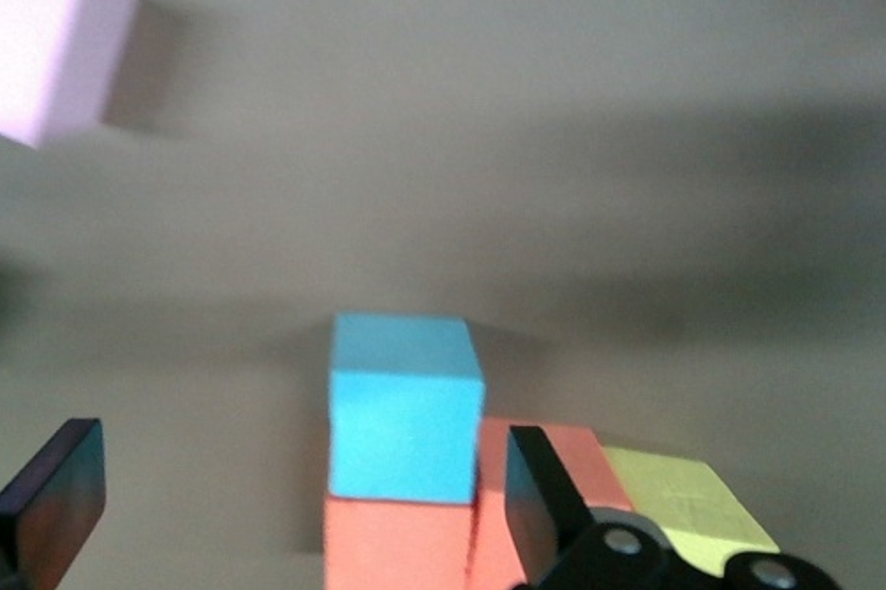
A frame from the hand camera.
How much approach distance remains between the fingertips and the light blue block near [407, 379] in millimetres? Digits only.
107
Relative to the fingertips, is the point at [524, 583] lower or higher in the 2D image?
lower
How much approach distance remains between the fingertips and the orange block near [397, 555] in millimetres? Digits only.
122
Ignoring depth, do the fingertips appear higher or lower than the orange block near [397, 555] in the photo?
higher
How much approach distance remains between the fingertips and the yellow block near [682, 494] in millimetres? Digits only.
140
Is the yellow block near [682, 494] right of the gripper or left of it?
right
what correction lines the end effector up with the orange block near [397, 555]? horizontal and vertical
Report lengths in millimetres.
right by 31; down by 103
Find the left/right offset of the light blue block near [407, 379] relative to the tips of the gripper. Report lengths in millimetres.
right by 34
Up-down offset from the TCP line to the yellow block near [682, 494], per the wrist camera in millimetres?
down by 84
